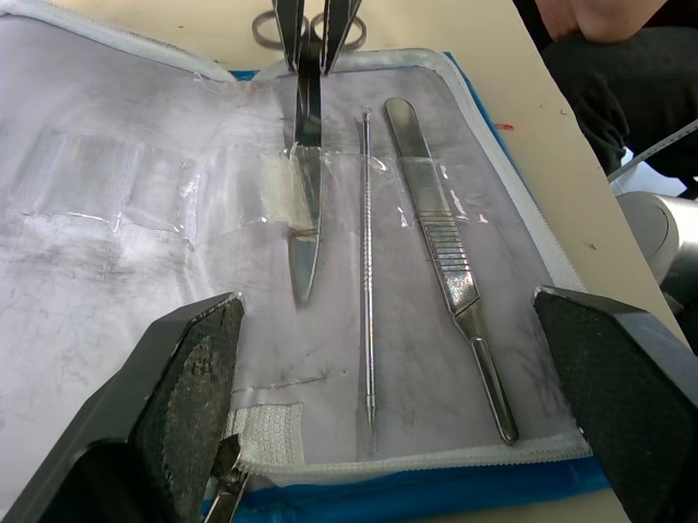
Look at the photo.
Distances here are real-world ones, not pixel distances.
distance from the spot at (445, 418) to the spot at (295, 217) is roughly 64mm
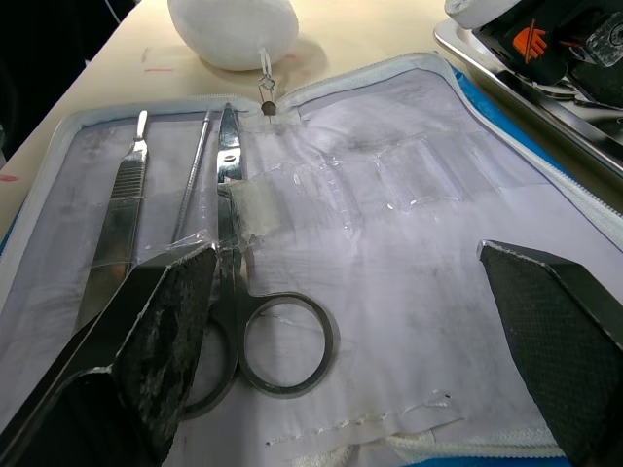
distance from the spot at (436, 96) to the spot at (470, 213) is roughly 77mm
